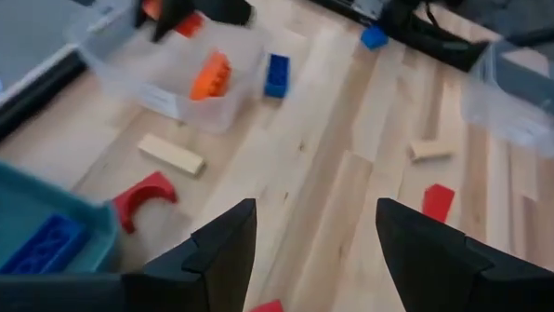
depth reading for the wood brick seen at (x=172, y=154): 35.8 cm
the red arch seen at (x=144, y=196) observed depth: 33.0 cm
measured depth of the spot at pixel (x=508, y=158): 48.5 cm
